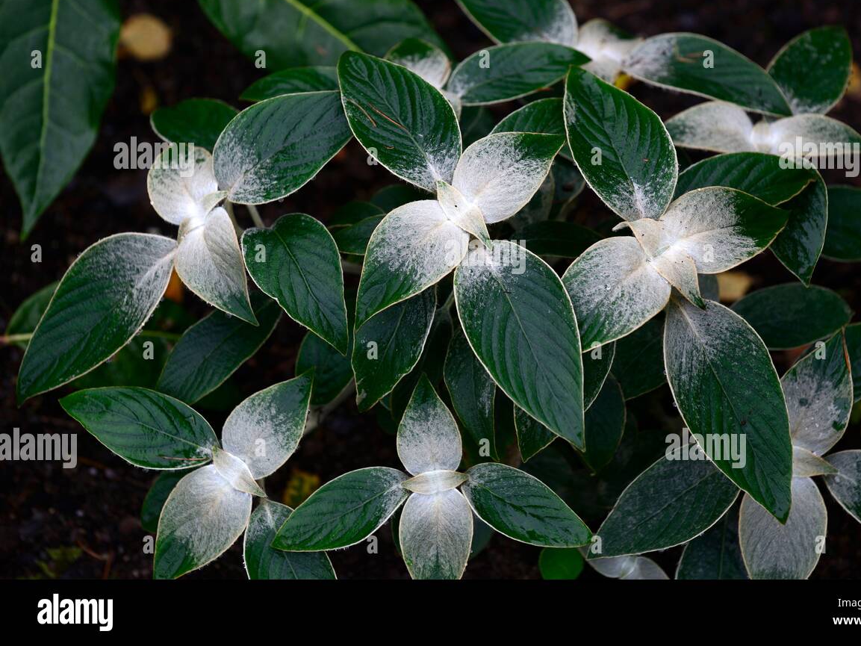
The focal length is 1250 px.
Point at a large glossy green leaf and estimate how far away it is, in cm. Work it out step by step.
Position in the image: (732, 397)
Edge pixels: (682, 300), (786, 514)
Span in pixels = √((786 - 682)² + (514 - 300)²) = 238 px
True span ≈ 11.5 cm
Depth = focal length × true span / span in pixels = 1250 × 11.5 / 238 = 60.4 cm
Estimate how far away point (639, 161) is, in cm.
61.7
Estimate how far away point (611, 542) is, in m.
0.648
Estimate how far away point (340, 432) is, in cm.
85.7
